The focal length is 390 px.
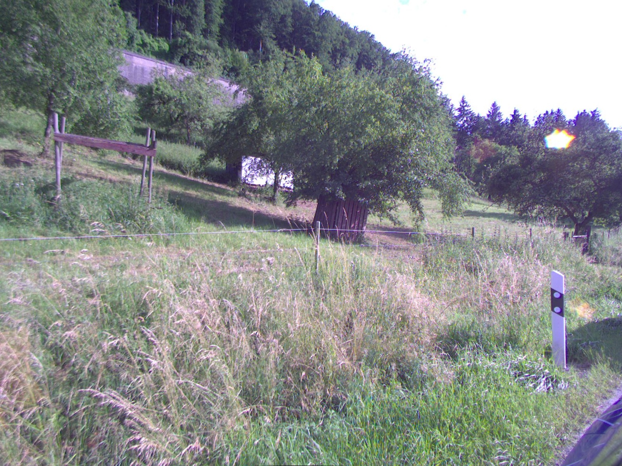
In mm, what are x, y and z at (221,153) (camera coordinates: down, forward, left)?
(-3540, 17734, 4145)

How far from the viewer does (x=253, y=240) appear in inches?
340

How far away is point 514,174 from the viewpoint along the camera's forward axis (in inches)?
856

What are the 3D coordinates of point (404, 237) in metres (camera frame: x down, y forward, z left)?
(0.18, 17.80, -4.27)

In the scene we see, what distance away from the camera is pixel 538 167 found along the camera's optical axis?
21.8m

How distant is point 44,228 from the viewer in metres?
6.47

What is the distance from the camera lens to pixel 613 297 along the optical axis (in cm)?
765

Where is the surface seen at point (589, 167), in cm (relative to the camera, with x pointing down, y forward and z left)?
(-332, 2064, -1457)

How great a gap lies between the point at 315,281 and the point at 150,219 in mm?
4132

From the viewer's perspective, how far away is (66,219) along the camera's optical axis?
22.2 feet

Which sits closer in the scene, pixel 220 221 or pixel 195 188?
pixel 220 221

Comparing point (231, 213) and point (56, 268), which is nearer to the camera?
point (56, 268)

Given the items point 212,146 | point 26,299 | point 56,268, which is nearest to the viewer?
point 26,299

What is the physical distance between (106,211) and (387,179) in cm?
750

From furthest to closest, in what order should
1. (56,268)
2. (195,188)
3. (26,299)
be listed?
1. (195,188)
2. (56,268)
3. (26,299)

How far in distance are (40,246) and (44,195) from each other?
6.57ft

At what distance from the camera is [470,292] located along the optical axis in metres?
6.52

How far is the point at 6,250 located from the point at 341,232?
9.27m

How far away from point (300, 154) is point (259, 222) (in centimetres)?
251

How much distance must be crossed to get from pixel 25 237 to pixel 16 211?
2.80ft

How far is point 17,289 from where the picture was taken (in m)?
4.36

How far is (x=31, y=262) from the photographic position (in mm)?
5319

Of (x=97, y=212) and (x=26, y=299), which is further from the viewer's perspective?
(x=97, y=212)
